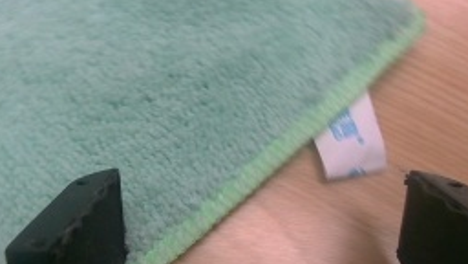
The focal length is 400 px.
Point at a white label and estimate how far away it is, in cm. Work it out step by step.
Location: (351, 140)
Endpoints: (341, 114), (359, 174)
Size in the image = sqrt((359 - 341)**2 + (174 - 114)**2) = 63 px
Actual size ~ 1.9 cm
Depth = focal length * actual size / size in the image = 400 * 1.9 / 63 = 12.1 cm
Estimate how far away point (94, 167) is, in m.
0.099
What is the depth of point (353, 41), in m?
0.122
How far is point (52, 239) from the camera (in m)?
0.064
